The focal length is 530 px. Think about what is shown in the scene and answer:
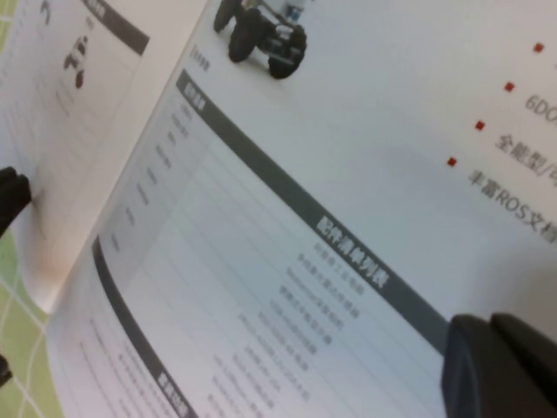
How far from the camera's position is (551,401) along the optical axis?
0.290 ft

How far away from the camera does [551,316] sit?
106mm

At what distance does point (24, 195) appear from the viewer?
25.9 centimetres

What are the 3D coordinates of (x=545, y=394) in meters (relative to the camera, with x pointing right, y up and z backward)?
(0.046, -0.029, -0.090)

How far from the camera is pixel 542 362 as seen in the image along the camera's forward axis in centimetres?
9.6

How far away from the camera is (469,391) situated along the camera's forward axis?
0.101m

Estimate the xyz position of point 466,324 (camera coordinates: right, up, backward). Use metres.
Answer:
(0.040, -0.022, -0.113)

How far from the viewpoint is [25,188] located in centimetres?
26.0

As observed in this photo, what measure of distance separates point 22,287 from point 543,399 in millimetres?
249

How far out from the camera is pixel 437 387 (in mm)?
120

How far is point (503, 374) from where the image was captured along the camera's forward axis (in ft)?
0.301

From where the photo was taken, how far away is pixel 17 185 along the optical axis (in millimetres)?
256

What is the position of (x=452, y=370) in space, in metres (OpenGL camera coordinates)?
(0.038, -0.032, -0.114)
